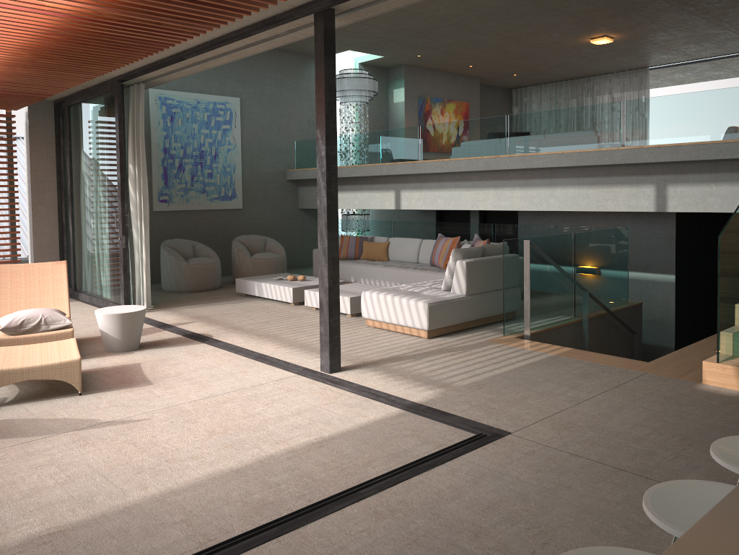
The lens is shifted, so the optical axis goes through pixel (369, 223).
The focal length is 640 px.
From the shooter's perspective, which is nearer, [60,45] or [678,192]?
[60,45]

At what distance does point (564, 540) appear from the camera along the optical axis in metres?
2.66

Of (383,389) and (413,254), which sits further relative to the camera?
(413,254)

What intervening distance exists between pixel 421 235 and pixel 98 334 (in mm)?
5712

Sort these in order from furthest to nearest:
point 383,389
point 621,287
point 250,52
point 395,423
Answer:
point 621,287 > point 250,52 > point 383,389 > point 395,423

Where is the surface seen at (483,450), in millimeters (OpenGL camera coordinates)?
(646, -1278, -3601)

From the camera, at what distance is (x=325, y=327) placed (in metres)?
5.21

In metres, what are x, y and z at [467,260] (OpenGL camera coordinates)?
(1.03, -0.39, -6.74)

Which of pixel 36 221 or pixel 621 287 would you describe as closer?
pixel 621 287

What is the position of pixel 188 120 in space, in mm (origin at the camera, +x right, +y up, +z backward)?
(-3160, 1808, -11148)

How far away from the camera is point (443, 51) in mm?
12811

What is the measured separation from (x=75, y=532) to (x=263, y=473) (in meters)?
0.93

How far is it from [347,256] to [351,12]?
563 centimetres

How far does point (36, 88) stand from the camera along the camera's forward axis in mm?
7534

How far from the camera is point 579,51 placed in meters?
13.0

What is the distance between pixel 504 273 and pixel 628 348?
2.74 meters

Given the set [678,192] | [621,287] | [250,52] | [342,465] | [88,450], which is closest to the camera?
[342,465]

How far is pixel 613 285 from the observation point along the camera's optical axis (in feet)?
26.3

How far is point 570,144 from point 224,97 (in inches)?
250

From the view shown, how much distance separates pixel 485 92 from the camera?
661 inches

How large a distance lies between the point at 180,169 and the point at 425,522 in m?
9.25

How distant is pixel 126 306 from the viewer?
640 cm

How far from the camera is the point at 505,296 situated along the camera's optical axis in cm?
648
